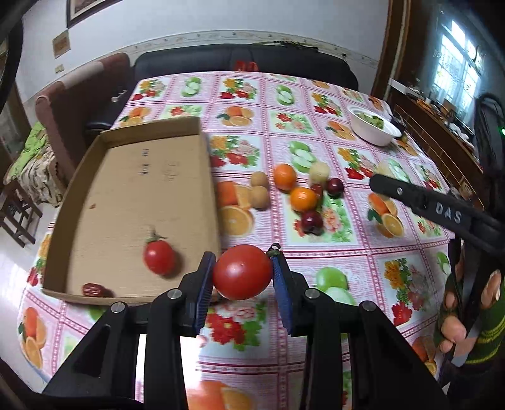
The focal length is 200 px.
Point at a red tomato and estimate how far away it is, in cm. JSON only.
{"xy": [242, 272], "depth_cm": 9.8}
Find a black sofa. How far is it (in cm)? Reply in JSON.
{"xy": [240, 63], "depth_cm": 108.9}
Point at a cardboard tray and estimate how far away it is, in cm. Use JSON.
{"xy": [133, 202], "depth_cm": 23.4}
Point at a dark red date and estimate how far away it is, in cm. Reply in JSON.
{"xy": [94, 289], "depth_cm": 14.2}
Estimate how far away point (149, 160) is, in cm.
28.8
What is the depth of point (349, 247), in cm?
21.6
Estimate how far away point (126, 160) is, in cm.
28.8
